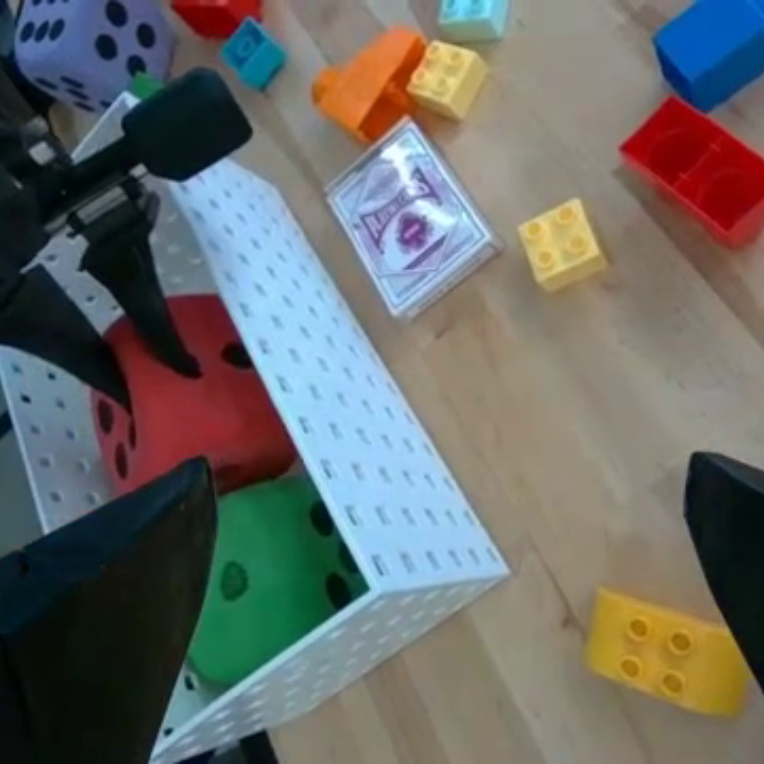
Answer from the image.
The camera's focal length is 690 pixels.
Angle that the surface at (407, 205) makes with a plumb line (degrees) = 90
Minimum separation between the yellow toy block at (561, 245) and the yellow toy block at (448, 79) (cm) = 8.7
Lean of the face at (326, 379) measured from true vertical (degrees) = 1
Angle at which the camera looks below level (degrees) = 57
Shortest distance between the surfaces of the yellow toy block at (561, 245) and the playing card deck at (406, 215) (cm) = 1.6
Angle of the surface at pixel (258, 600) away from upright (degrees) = 82
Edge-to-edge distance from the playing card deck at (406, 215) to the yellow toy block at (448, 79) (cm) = 1.2
